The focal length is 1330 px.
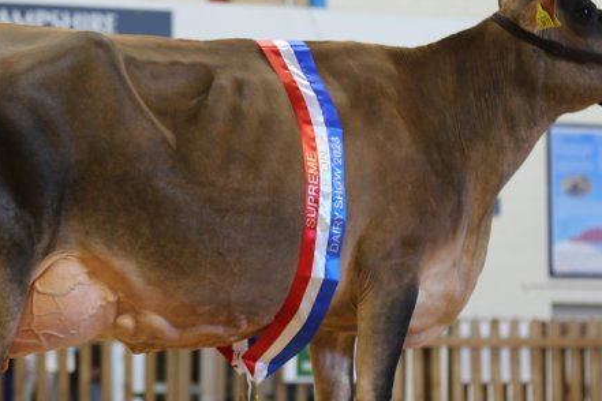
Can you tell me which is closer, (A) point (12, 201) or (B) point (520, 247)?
(A) point (12, 201)

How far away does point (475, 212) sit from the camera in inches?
202

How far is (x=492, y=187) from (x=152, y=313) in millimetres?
1479

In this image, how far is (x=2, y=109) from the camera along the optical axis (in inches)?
169

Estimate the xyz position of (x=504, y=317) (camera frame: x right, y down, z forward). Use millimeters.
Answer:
(2115, 1218, 13965)

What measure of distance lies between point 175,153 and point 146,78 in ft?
0.99

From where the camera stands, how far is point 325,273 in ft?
15.4

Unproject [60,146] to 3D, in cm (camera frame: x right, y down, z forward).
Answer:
(-79, -18, 434)

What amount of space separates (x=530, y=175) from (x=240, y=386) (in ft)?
31.2

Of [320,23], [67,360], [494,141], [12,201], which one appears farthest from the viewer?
[320,23]

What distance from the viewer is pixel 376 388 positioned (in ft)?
15.5

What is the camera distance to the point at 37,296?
4.42 metres

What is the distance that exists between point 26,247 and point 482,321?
22.4 feet

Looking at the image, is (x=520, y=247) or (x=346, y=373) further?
(x=520, y=247)

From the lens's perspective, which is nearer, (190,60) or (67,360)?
(190,60)

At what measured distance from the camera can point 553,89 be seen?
524 centimetres

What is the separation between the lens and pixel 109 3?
483 inches

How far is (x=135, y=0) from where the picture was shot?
40.8 feet

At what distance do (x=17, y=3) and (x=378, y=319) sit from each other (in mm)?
7952

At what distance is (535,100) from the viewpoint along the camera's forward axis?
5.25 m

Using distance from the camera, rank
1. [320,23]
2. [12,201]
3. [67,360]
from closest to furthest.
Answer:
[12,201]
[67,360]
[320,23]

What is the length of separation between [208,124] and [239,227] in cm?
37

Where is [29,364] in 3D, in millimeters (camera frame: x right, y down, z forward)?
(-1968, 1193, 9497)
